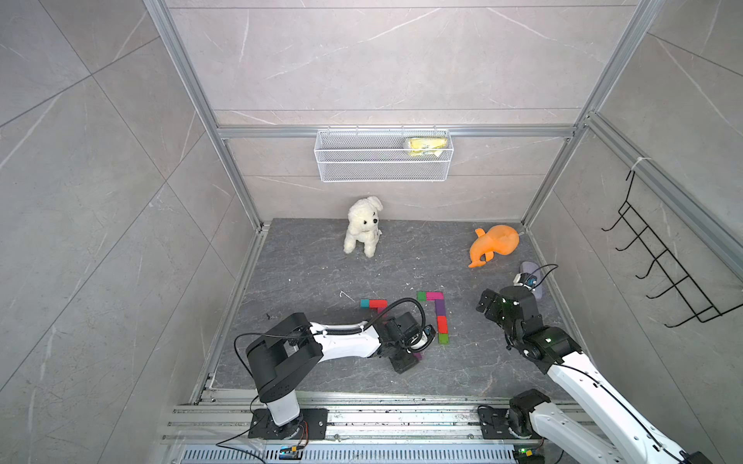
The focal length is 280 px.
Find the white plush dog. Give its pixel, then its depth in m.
(363, 221), 0.985 m
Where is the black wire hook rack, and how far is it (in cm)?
(702, 308), 59.8 cm
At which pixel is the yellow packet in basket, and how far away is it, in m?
(419, 146), 0.866 m
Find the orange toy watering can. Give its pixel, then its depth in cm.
(503, 239), 107.4 cm
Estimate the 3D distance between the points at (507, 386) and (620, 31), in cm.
101.1
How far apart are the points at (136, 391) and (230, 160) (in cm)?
73.8
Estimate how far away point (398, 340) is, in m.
0.677
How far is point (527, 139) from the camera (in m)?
0.978
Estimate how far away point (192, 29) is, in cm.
74.0
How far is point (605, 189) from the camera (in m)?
0.861
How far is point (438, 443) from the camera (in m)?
0.728
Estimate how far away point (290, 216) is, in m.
1.252
